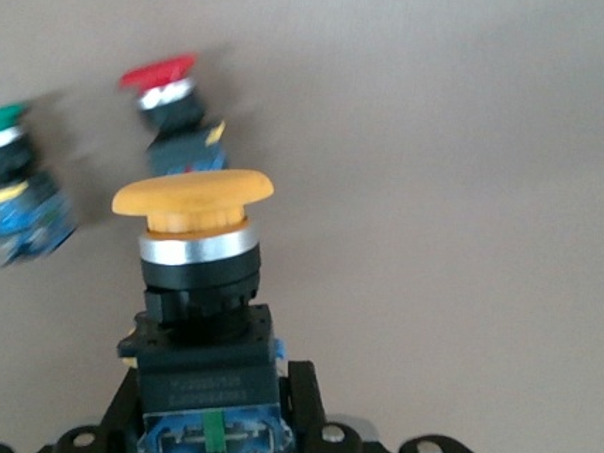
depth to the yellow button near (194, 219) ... 12.7 centimeters
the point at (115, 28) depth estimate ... 27.1 centimeters
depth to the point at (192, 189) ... 12.7 centimeters
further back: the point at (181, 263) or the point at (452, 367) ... the point at (452, 367)
